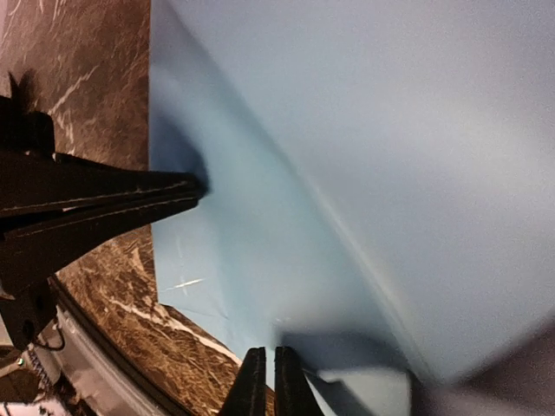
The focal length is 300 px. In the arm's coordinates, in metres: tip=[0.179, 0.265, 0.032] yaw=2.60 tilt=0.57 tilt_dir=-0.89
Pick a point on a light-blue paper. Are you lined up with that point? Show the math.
Light-blue paper: at (368, 142)
Spot straight below the gripper: (292, 334)
Offset right in the image ≈ 0.024 m
Offset up in the image ≈ 0.071 m
Image right, in the arm's axes = (cos(yaw), sin(yaw)) = (cos(2.60), sin(2.60)) = (-0.857, 0.516)
Image up, in the arm's axes = (-sin(yaw), cos(yaw)) = (-0.516, -0.857)
Move = offset right · image right + offset up · image up = 0.024 · (-0.857, 0.516) + 0.071 · (-0.516, -0.857) = (-0.057, -0.048) m
Goal = tip + move = (0.179, 0.265) + (-0.057, -0.048) = (0.122, 0.217) m
Length of the move = √((-0.057)² + (-0.048)²) = 0.075 m
Lined up (within 0.02 m)? 0.075 ≥ 0.02, so no
